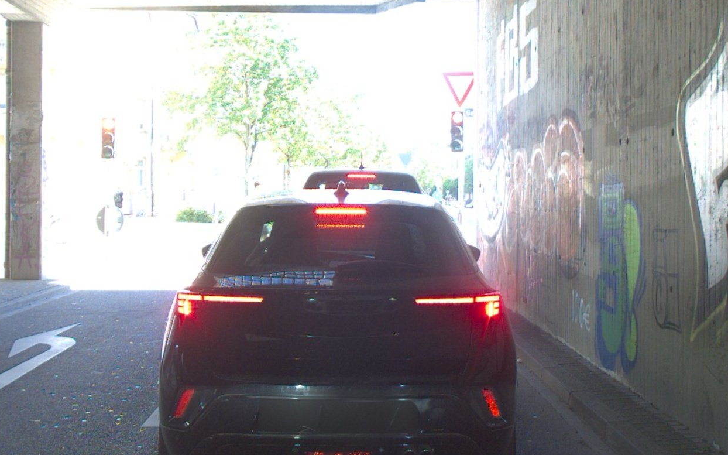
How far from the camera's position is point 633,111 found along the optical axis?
7.25 metres

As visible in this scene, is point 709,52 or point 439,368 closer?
point 439,368

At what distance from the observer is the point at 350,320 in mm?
4244

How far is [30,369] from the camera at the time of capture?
8.23 meters

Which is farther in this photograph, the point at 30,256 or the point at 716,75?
the point at 30,256

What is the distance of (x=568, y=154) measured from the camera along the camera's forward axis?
938 cm

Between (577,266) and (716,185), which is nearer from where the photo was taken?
(716,185)

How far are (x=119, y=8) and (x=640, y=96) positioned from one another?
12512mm

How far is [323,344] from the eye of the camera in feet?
14.0

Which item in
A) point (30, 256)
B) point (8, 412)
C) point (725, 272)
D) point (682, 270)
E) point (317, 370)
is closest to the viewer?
point (317, 370)

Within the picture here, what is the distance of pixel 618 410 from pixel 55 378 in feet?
14.9

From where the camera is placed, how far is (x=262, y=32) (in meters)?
54.2

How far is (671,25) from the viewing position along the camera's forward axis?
6.39m

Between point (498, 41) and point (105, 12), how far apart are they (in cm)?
783

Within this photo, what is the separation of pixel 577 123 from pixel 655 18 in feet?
7.82

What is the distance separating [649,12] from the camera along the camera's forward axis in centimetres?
682

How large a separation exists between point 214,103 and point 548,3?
147 feet

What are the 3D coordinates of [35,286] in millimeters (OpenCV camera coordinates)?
(-4992, 850, 14514)

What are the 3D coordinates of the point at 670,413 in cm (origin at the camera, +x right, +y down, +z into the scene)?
(206, 119, 636)

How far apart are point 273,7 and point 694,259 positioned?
12.8 meters

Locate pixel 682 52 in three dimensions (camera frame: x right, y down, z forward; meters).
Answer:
(2.12, -1.11, 6.20)

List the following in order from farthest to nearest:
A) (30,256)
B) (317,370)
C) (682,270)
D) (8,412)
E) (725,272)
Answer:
(30,256) > (8,412) > (682,270) > (725,272) > (317,370)

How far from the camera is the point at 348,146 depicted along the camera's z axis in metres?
78.9
